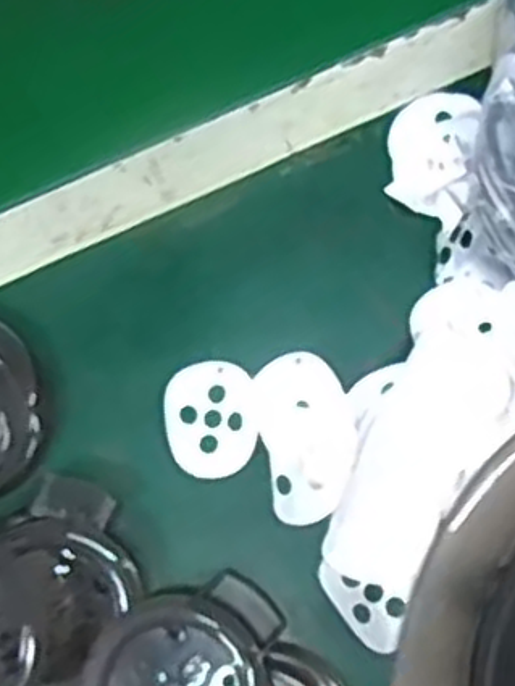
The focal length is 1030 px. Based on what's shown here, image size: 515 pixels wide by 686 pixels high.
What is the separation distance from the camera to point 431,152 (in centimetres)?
58.1

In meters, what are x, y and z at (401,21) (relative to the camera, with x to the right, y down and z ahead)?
(0.128, -0.285, 0.902)

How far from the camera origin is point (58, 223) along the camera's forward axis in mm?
599

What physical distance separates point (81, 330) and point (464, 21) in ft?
0.945

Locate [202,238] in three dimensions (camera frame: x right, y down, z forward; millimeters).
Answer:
(-31, -60, 587)

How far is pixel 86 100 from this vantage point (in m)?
0.912

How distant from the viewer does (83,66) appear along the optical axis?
0.900 metres

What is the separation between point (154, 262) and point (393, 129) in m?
0.158

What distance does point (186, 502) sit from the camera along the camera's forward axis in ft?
1.812

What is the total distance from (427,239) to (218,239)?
11.9 centimetres

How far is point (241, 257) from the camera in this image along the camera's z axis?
0.584 meters

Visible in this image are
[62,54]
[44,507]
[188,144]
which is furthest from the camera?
[62,54]

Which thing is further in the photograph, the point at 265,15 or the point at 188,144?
the point at 265,15

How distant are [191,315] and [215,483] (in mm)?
97

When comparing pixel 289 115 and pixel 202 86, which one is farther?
pixel 202 86

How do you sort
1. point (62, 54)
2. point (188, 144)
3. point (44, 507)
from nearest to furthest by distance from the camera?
point (44, 507) → point (188, 144) → point (62, 54)

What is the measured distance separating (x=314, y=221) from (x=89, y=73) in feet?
1.312

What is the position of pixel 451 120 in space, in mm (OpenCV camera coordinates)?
(111, -128, 583)

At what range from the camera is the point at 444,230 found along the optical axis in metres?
0.573

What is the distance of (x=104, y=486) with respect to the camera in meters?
0.549

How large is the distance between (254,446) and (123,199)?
16.2 cm

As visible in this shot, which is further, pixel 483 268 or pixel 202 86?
pixel 202 86

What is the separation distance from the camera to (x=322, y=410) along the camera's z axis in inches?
21.86
